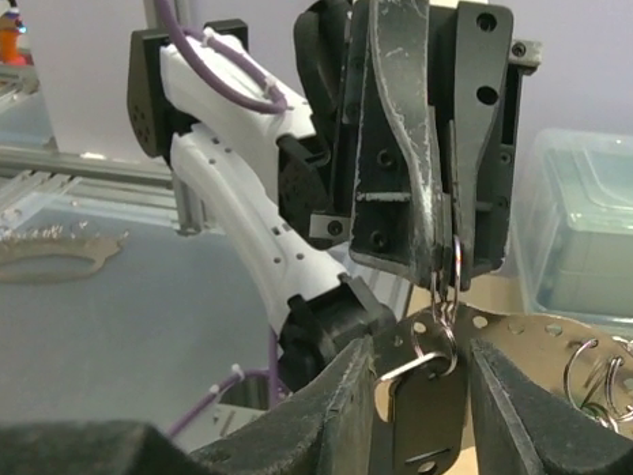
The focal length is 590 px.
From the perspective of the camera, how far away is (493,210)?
0.217 m

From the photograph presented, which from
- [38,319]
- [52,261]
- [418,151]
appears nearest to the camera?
[418,151]

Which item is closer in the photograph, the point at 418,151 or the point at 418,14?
the point at 418,151

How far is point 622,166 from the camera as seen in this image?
0.515 metres

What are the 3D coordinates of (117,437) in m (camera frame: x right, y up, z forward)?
(-0.011, -0.012, 0.037)

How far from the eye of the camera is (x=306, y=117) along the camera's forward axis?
1.318 ft

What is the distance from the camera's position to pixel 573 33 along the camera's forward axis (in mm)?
568

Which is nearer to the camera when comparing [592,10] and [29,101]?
[592,10]

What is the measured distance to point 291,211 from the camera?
15.04 inches

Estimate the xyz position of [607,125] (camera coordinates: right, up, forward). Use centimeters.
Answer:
(32.1, 12.4, 60.7)

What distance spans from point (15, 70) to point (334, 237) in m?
1.337

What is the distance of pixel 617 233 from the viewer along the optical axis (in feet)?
1.473

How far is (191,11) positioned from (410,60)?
0.571 meters

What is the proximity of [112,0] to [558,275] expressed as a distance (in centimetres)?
69.9

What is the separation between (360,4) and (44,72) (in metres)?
0.890

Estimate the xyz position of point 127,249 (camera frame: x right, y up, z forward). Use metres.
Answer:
(-0.226, -0.015, 0.780)

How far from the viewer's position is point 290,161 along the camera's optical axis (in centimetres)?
36.9

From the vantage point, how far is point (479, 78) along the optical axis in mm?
198

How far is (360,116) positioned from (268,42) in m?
0.526

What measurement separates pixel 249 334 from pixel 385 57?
1.573 feet

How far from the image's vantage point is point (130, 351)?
635 mm

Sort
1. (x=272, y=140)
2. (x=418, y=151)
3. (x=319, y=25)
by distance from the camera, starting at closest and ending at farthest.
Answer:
(x=418, y=151) → (x=319, y=25) → (x=272, y=140)
